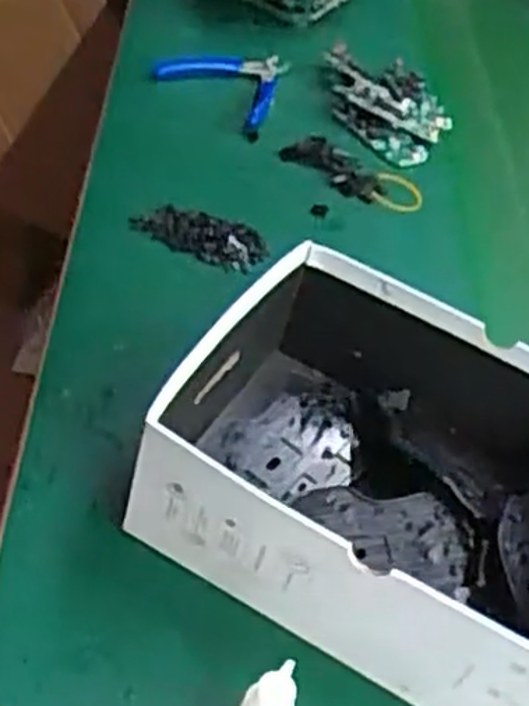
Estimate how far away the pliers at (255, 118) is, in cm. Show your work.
Edges: (154, 65), (261, 131)
Physical span parallel to the image plane ≈ 11.1 cm
Span in pixels = √((261 − 154)² + (131 − 65)²) = 126 px
Focal length ≈ 930 px
Depth = focal length × physical span ÷ span in pixels = 930 × 11.1 ÷ 126 = 81.9 cm
